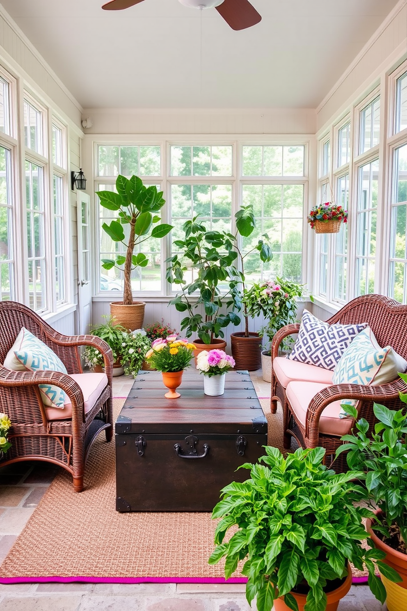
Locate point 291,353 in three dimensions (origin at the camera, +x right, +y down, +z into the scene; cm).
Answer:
(71, 39, 385)

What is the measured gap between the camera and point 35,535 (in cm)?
232

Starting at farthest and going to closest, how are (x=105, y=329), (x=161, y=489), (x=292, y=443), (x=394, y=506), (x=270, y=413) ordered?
1. (x=105, y=329)
2. (x=270, y=413)
3. (x=292, y=443)
4. (x=161, y=489)
5. (x=394, y=506)

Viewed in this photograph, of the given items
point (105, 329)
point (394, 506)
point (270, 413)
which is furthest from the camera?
point (105, 329)

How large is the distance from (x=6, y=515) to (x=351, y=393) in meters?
1.92

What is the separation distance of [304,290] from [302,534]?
4746 mm

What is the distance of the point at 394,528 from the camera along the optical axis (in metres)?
1.83

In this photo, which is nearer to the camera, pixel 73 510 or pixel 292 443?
pixel 73 510

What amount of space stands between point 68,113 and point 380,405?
4900mm

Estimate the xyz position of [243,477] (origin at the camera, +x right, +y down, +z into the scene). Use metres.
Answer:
(0.21, 0.93, 2.57)

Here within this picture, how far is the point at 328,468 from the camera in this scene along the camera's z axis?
8.54 feet

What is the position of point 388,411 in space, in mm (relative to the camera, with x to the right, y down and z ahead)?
(723, 412, 1860)

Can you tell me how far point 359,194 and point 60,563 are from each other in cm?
389

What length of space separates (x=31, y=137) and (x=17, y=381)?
2642mm

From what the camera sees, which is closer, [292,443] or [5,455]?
[5,455]

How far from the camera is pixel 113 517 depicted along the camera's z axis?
2.51 m

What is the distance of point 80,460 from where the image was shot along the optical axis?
8.90ft

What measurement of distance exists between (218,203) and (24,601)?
199 inches

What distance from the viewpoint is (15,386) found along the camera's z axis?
265cm

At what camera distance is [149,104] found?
5.80m

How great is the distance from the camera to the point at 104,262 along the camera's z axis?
5.75 metres

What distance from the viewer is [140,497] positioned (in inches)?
101

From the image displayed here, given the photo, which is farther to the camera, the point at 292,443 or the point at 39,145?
the point at 39,145
